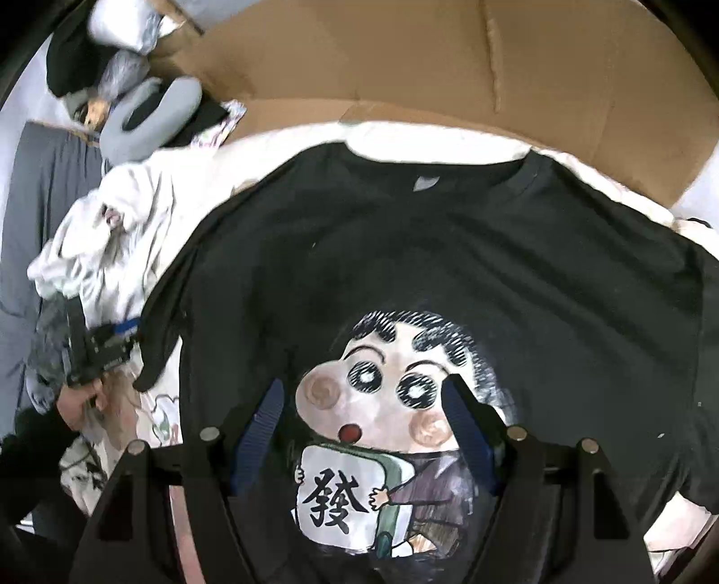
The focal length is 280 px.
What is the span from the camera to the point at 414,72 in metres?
0.228

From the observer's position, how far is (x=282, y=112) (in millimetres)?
391

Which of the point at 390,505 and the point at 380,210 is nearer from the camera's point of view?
the point at 390,505

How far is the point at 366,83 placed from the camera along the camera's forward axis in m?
0.285

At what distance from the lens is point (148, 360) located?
1.066 feet

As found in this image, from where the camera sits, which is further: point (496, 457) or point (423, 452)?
point (423, 452)

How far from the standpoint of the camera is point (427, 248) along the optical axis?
0.220 meters

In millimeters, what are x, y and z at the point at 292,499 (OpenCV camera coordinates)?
(-64, 181, 201)

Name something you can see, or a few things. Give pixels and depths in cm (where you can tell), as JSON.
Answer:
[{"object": "black T-shirt", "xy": [450, 269], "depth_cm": 20.9}, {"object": "grey neck pillow", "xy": [152, 120]}, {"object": "cardboard", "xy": [450, 67]}]

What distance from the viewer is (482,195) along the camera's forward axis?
0.210 meters

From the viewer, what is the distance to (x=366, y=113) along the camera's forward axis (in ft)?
1.018

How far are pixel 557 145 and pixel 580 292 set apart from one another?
0.164m

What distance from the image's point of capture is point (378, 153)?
0.864 feet

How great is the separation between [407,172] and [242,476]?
265mm

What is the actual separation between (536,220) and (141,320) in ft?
1.744

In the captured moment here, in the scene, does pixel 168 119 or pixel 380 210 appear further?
pixel 168 119

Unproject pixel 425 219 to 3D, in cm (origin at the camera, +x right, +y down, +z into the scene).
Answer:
(5.5, -7.1, 22.5)

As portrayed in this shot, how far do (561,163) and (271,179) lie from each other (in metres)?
0.312
